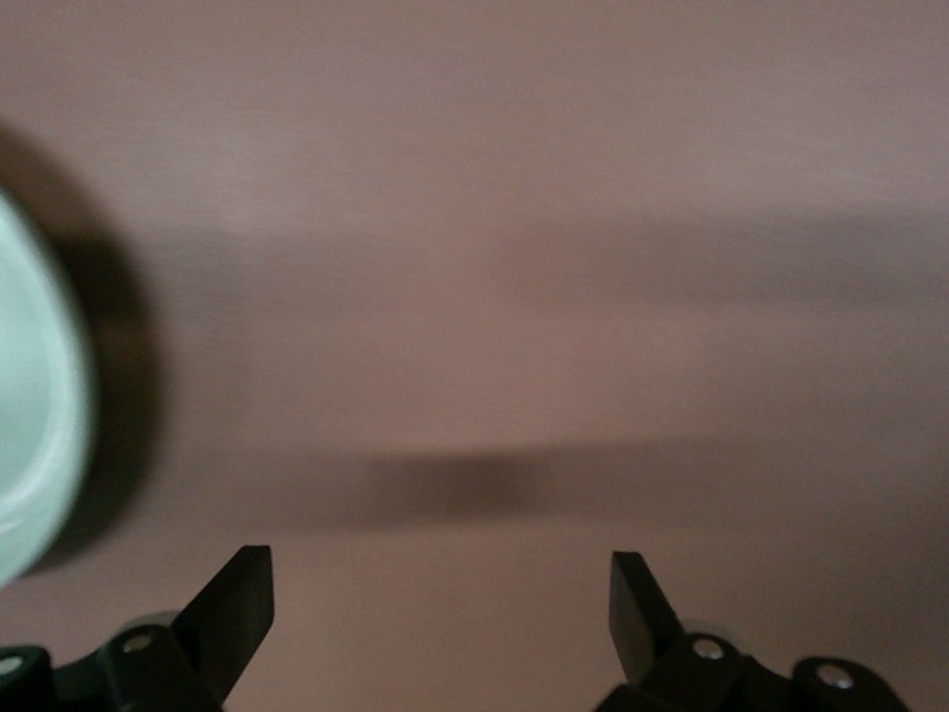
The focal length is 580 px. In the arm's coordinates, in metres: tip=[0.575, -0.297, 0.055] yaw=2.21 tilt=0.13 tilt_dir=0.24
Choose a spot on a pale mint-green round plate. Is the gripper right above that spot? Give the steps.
Pale mint-green round plate: pixel (54, 444)
Spot straight below the gripper: (460, 490)
Gap right in the image ≈ -0.154 m
Gap up in the image ≈ 0.022 m
Image right, in the arm's axes = (cos(yaw), sin(yaw)) = (cos(2.21), sin(2.21)) = (-0.597, 0.803)
Image up, in the arm's axes = (-sin(yaw), cos(yaw)) = (-0.803, -0.597)
Move = gap right × image right + gap up × image up = -0.154 × (-0.597, 0.803) + 0.022 × (-0.803, -0.597) = (0.074, -0.137) m
Target = tip + move = (0.575, -0.297) + (0.074, -0.137) = (0.649, -0.434) m
Length of the move = √(0.074² + (-0.137)²) = 0.156 m
Lined up (within 0.02 m)? 0.156 ≥ 0.02, so no
